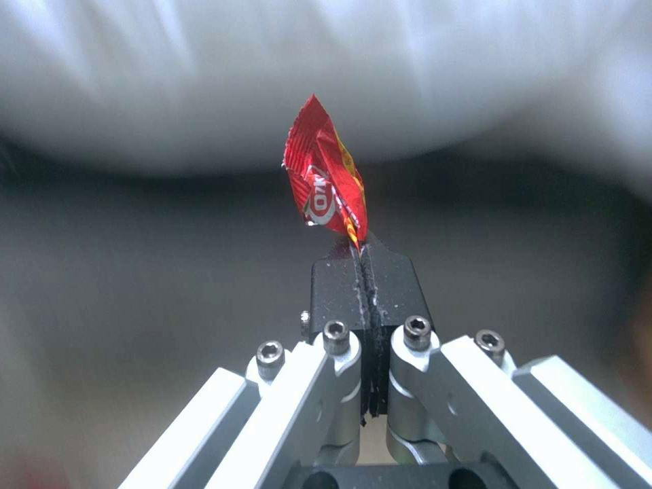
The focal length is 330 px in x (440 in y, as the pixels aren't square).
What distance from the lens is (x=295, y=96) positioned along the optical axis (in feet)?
1.025

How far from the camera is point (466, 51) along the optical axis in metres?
0.277

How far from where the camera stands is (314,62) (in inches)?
11.98

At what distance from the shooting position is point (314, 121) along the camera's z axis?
0.432 ft

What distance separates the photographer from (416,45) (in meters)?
0.288

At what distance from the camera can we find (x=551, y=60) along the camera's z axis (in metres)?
0.268

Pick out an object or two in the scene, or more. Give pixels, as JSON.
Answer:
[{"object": "red wrapper", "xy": [325, 180]}]
